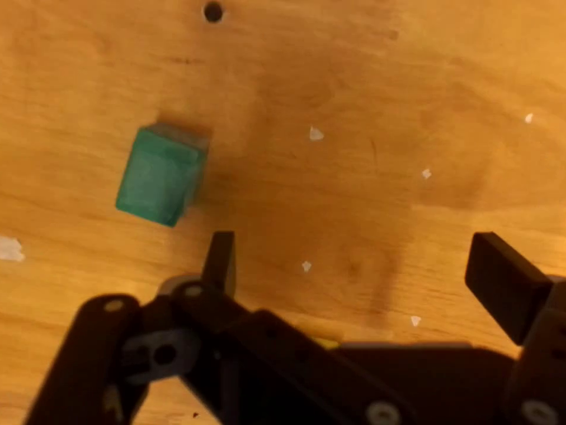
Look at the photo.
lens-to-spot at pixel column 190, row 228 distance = 9 in
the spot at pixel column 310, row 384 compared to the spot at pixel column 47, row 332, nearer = the spot at pixel column 310, row 384
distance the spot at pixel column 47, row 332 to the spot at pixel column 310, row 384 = 8 in
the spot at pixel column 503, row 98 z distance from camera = 9 in
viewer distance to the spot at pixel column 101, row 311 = 4 in
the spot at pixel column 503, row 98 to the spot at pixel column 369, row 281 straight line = 5 in
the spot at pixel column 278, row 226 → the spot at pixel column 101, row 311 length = 5 in
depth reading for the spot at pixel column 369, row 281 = 10 in
